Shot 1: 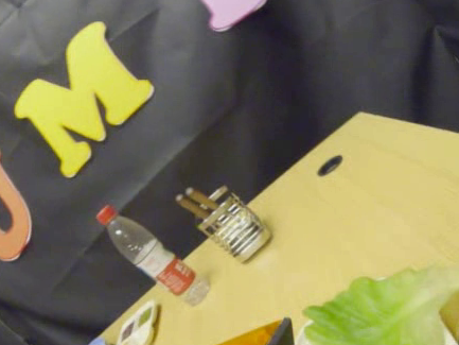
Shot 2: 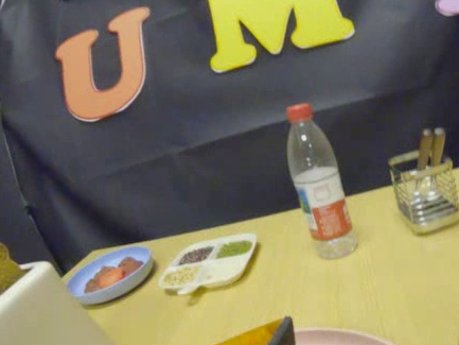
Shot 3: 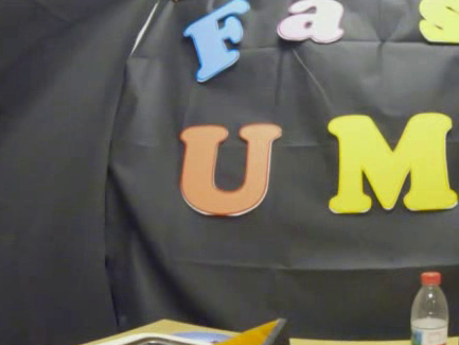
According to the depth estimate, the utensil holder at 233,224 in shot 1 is 52.1 centimetres from the camera.
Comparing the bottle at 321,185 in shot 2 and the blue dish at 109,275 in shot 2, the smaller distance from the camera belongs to the bottle.
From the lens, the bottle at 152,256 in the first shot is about 53.5 centimetres away.
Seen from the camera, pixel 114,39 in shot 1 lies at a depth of 82.7 centimetres.
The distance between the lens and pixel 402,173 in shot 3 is 83.3 centimetres.
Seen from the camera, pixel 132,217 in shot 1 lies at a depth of 92.5 centimetres.
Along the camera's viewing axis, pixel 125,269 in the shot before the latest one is 63.8 centimetres out.
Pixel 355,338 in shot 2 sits 23.4 centimetres from the camera.
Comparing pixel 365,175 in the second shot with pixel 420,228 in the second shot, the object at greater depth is pixel 365,175 in the second shot.
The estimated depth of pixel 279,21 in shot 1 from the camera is 81.3 centimetres.
